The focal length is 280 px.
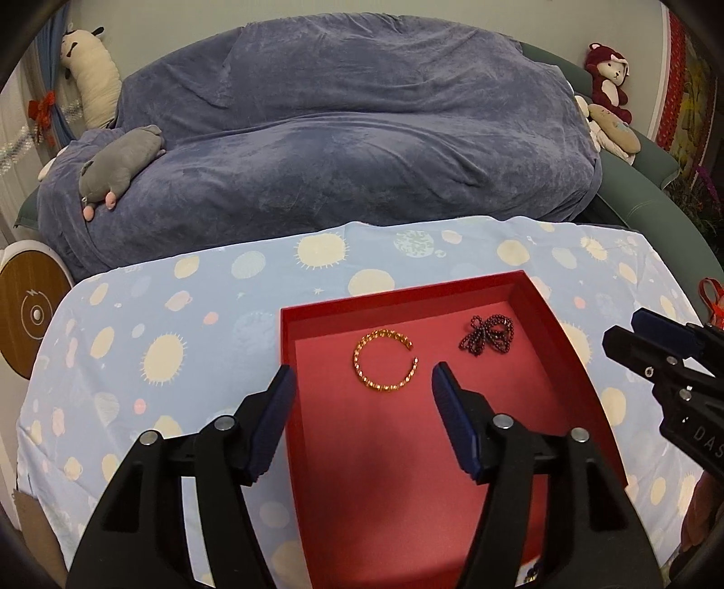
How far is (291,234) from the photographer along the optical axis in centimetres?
78.3

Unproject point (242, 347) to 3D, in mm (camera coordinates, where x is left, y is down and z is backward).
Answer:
(120, 53, -256)

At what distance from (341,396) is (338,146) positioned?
68.5 centimetres

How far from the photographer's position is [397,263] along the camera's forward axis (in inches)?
12.94

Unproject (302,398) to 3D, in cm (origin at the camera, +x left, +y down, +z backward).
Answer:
(5.1, 8.9, -22.3)

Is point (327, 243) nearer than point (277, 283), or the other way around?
point (277, 283)

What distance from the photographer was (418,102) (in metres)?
0.880

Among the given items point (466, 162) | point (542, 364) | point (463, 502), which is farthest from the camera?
point (466, 162)

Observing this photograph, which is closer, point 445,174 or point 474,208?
point 445,174

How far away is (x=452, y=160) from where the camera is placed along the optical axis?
28.23 inches

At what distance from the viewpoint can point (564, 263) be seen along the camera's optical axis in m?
0.324

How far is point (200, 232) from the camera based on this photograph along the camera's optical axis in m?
0.703

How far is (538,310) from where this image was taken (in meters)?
0.233

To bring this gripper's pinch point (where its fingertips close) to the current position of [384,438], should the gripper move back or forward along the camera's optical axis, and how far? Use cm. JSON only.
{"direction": "forward", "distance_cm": 6.9}

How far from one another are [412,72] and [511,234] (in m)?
0.928

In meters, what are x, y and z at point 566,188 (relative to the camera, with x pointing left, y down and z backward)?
(-0.768, -0.400, -0.785)

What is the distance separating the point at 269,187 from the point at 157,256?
0.440 meters

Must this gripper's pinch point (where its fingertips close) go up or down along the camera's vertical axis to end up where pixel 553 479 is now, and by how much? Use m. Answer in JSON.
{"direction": "down", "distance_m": 0.022}

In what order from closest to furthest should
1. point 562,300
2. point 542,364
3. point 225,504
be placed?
point 225,504 < point 542,364 < point 562,300

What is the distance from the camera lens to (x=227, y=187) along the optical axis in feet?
2.160

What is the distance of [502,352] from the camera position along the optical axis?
24.5 cm

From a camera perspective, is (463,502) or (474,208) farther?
(474,208)

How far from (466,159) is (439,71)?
540 mm

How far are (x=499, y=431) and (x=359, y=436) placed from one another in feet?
0.517

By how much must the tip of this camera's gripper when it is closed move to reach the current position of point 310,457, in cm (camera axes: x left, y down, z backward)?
(4.1, 9.3, -5.9)

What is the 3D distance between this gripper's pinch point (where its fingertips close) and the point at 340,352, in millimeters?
124

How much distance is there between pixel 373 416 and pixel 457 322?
126 mm
